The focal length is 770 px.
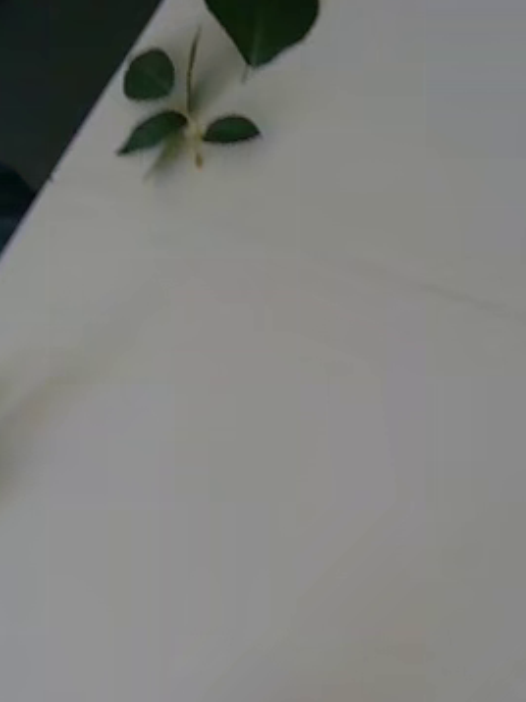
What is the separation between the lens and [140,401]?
0.48 meters

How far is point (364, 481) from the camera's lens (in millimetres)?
417

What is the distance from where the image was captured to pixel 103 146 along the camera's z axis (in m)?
0.59

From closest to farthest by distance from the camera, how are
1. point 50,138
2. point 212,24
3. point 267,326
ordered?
point 267,326
point 212,24
point 50,138

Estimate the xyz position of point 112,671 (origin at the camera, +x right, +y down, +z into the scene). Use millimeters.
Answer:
(-83, 178, 418)

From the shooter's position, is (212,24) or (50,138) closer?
(212,24)

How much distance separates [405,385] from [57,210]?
0.992 ft

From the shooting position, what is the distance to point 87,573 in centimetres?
44.8

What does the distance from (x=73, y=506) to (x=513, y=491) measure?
0.26 meters

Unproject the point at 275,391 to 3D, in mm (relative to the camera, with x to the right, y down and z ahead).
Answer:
(7, 24, 458)

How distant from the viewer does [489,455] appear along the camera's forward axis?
40.1cm

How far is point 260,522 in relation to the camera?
16.79 inches

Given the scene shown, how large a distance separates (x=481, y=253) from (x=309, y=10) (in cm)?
24.9

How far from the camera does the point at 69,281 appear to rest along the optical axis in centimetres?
54.7

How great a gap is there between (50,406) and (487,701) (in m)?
0.32

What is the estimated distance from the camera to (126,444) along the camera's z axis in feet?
1.56

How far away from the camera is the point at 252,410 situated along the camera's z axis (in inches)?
17.99

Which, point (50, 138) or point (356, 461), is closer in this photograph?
point (356, 461)

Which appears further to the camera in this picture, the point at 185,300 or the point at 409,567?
the point at 185,300

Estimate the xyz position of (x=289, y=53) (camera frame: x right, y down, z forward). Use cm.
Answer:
(1.9, -21.6, 56.8)

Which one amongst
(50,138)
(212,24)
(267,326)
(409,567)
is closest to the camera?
(409,567)

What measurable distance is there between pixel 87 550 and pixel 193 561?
0.231 ft

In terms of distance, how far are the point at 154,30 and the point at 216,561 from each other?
431 mm
